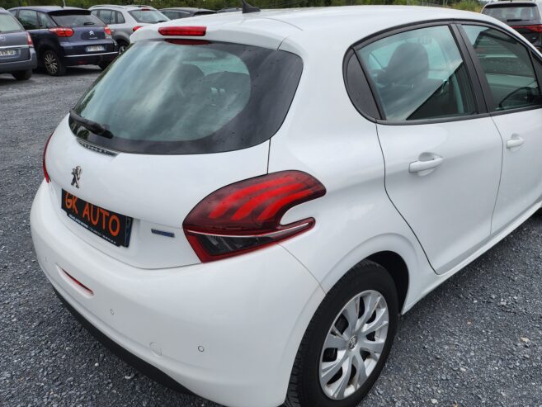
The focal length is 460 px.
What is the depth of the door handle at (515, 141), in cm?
210.6
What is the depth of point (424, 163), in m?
1.50
